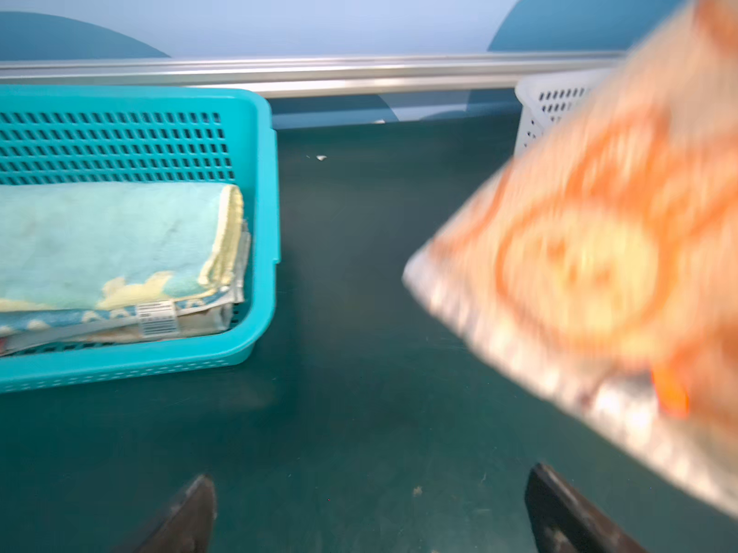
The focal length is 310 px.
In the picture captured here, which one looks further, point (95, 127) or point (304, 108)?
point (304, 108)

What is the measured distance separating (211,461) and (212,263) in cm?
14.3

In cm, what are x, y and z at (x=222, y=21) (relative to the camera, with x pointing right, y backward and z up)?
(-16.7, -36.7, 26.8)

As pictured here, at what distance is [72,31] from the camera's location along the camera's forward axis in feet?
1.124

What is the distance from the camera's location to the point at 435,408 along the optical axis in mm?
267

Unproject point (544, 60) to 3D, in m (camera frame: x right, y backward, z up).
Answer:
(0.251, -0.461, 0.288)

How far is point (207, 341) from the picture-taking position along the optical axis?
0.591 feet

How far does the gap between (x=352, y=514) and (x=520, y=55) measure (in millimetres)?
571

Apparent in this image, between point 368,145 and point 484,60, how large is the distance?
0.632 feet

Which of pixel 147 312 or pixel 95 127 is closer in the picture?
pixel 147 312

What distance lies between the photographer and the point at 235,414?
0.819 feet

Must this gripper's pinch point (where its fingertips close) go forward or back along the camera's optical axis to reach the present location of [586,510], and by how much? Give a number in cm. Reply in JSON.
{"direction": "back", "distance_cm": 2.5}

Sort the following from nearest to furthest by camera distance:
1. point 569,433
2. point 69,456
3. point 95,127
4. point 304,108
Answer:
point 69,456 → point 569,433 → point 95,127 → point 304,108

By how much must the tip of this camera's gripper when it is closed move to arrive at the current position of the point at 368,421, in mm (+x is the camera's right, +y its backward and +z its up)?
(0, -166, -59)

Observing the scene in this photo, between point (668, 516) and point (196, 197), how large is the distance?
47.8 cm

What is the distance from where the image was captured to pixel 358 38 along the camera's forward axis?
16.16 inches

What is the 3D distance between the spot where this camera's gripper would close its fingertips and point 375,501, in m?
0.172

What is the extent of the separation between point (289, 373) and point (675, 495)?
341 mm

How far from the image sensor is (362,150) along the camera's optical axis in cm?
43.5

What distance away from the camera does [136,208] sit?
28.2 centimetres

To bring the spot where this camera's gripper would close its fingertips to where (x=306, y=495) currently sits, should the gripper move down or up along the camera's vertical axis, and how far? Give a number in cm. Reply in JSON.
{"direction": "down", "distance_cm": 9.9}

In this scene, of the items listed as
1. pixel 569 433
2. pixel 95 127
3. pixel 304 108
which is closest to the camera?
pixel 569 433

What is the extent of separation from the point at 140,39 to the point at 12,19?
10.7 cm

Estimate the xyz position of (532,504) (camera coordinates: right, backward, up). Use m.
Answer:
(0.046, -0.084, -0.061)

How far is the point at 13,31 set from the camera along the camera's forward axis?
33.1 centimetres

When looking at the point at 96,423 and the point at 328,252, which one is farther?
the point at 328,252

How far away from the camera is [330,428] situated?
251 millimetres
